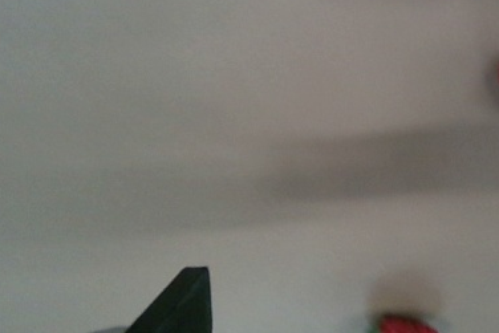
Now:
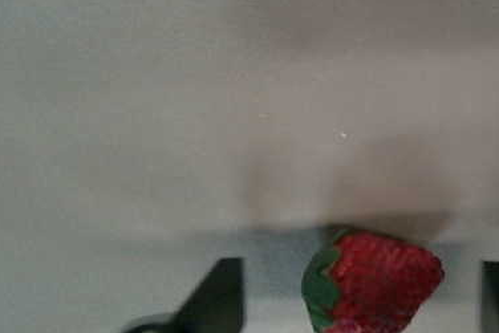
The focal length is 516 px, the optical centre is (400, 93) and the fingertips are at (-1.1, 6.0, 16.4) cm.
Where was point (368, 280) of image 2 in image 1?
out of view
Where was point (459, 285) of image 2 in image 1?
out of view
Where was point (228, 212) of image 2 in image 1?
[317, 309]
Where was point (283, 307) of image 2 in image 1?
out of view
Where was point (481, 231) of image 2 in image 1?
[462, 316]
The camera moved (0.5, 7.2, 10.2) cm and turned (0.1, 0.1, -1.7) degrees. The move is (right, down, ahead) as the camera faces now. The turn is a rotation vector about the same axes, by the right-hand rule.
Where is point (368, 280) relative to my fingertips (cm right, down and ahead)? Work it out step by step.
In image 1: out of view, so can't triangulate
Depth ≈ 13.1 cm
Right of the camera = (x − centre x) × depth ÷ focal length = (368 − 400) × 13.1 ÷ 516 = -0.8 cm
Down from the camera = (y − centre y) × depth ÷ focal length = (280 − 93) × 13.1 ÷ 516 = 4.7 cm
From the fingertips = (right, down, depth) − fingertips = (-0.8, 4.7, 13.1) − (-1.1, 6.0, 16.4) = (0.3, -1.3, -3.3) cm
Between the fingers? maybe
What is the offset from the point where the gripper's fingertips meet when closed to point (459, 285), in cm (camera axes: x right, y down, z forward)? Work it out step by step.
In image 1: out of view, so can't triangulate
Depth ≈ 16.1 cm
Right of the camera = (x − centre x) × depth ÷ focal length = (459 − 400) × 16.1 ÷ 516 = 1.8 cm
Down from the camera = (y − centre y) × depth ÷ focal length = (285 − 93) × 16.1 ÷ 516 = 6.0 cm
From the fingertips = (right, down, depth) − fingertips = (1.8, 6.0, 16.1) − (-1.1, 6.0, 16.4) = (2.9, 0.0, -0.3) cm
Between the fingers? maybe
